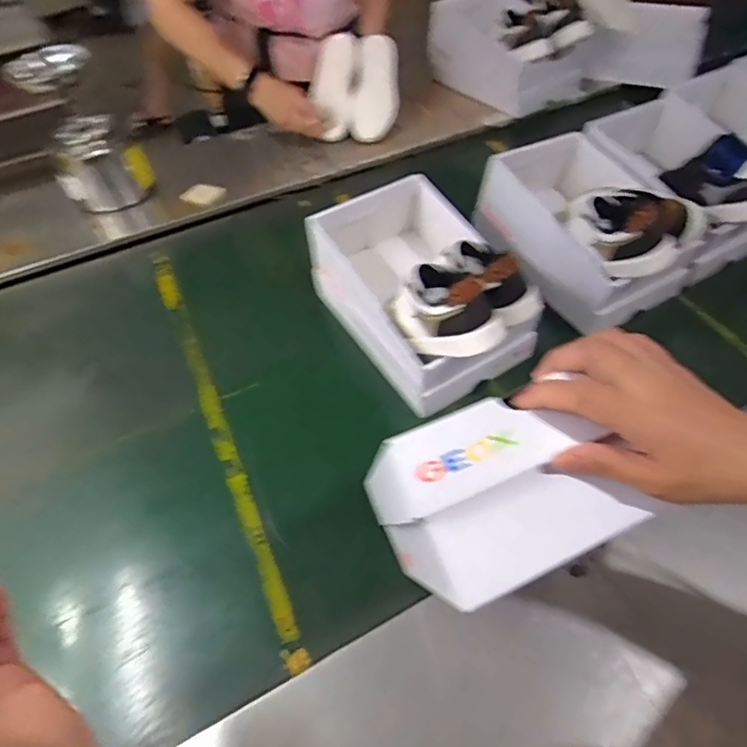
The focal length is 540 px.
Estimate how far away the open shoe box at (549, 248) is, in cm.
85.2
